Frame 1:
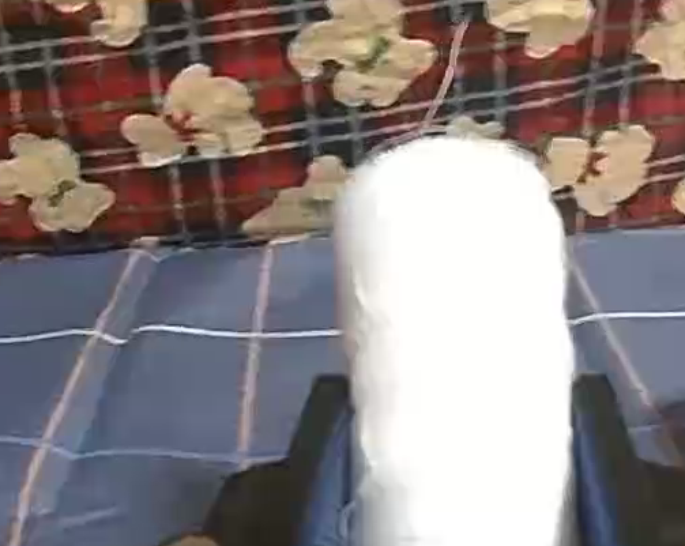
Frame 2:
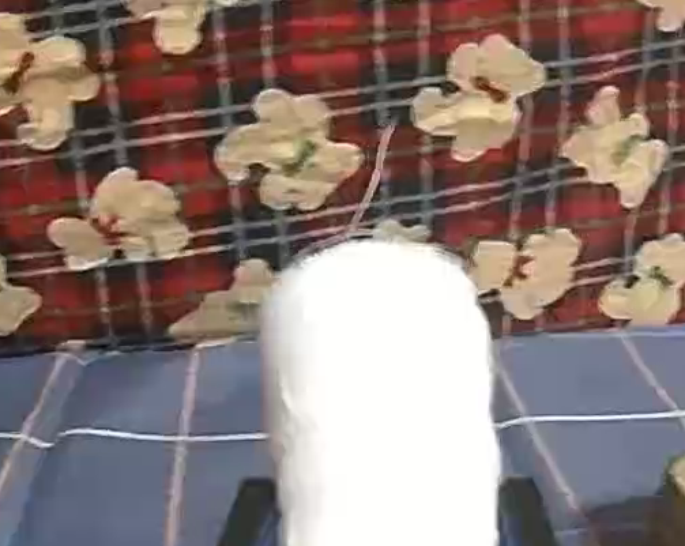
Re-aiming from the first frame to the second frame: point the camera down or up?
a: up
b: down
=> a
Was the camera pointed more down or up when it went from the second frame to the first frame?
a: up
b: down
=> b
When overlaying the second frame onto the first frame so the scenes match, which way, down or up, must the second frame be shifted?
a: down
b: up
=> b
